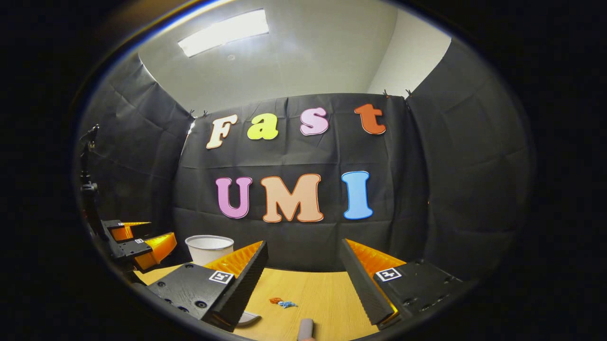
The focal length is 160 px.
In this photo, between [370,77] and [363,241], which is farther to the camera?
[370,77]

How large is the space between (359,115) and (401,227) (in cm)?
89.4

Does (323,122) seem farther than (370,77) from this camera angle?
No

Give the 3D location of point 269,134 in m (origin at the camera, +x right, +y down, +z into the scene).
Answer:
(-0.261, -0.336, 1.068)

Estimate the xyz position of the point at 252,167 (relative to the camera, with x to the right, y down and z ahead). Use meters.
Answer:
(-0.362, -0.050, 1.007)

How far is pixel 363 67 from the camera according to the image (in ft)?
4.699

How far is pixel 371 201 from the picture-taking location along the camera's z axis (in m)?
0.799

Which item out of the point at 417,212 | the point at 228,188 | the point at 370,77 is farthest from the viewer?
the point at 370,77

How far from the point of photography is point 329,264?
2.413 feet

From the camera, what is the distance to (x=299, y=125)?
3.436 ft

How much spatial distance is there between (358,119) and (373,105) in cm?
23.1

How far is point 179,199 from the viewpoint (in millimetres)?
1067

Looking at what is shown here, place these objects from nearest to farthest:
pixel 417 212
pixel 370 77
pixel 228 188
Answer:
1. pixel 417 212
2. pixel 228 188
3. pixel 370 77

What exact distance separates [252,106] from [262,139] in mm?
470

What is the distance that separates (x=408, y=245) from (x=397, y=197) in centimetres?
37.3

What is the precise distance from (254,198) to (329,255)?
61.1 centimetres

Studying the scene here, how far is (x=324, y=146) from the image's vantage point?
3.128 ft

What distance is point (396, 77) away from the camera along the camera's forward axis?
1058 millimetres

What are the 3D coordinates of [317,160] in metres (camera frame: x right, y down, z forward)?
(0.078, -0.094, 0.932)

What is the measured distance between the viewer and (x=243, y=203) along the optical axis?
944mm

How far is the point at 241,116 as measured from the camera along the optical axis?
3.967ft

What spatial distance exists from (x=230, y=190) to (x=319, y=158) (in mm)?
673

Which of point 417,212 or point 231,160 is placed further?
point 231,160
